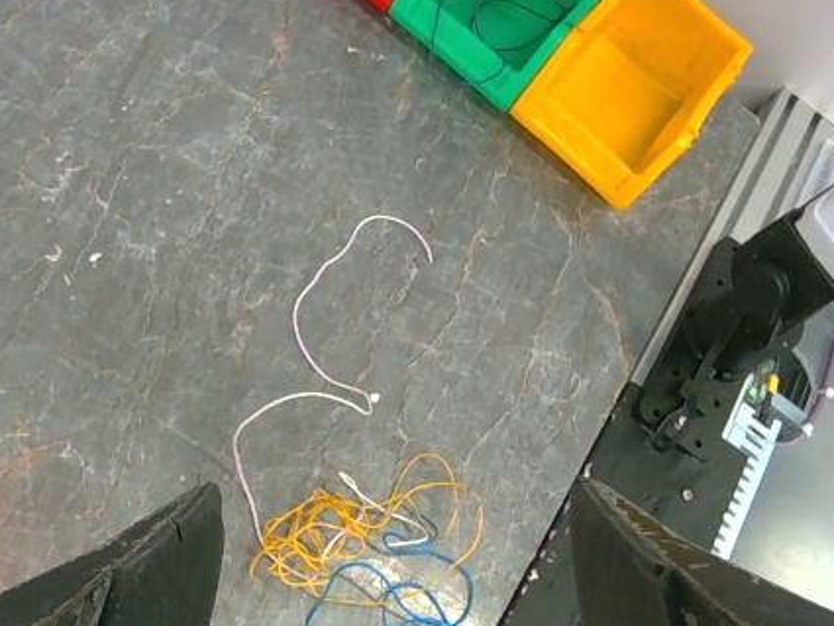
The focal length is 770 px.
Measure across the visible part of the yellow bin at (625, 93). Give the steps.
Actual size: about 12.2 cm
Opposite edges: (575, 28), (693, 137)
Size in the image = sqrt((693 - 575)^2 + (137 - 28)^2) = 161 px
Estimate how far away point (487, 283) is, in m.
0.577
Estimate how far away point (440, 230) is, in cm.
57.9
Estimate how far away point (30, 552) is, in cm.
43.4
